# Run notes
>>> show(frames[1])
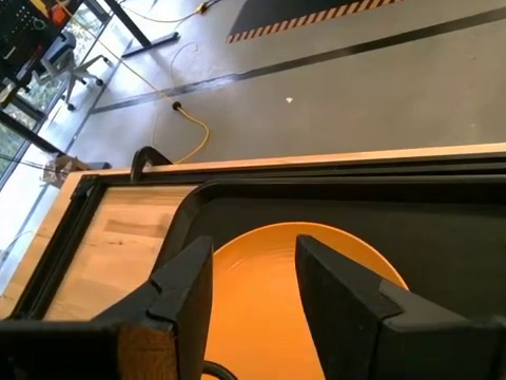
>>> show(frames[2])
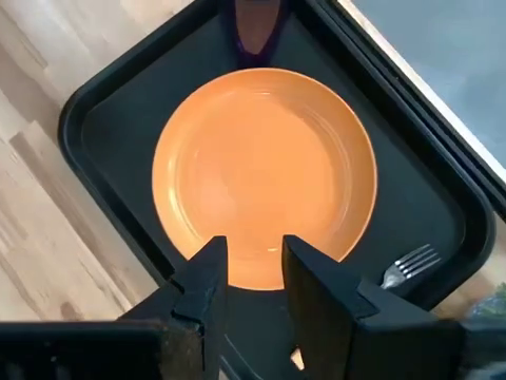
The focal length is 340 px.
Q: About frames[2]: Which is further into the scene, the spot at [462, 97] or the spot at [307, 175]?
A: the spot at [462, 97]
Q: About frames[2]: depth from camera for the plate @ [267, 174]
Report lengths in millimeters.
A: approx. 415 millimetres
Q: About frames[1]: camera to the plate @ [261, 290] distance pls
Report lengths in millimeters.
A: approx. 401 millimetres
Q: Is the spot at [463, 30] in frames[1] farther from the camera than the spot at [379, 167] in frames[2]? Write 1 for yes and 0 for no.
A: 1
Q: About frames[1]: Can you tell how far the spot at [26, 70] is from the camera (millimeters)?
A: approx. 1979 millimetres
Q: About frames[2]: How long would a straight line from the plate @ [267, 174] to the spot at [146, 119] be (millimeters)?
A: approx. 165 millimetres
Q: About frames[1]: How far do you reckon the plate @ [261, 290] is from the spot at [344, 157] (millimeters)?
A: approx. 190 millimetres
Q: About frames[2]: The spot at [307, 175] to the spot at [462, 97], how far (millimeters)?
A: approx. 1216 millimetres
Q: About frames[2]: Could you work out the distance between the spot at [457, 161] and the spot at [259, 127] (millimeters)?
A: approx. 231 millimetres
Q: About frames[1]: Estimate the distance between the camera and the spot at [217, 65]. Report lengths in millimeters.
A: approx. 2418 millimetres
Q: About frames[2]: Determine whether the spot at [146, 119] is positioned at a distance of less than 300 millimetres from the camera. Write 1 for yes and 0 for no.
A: 0
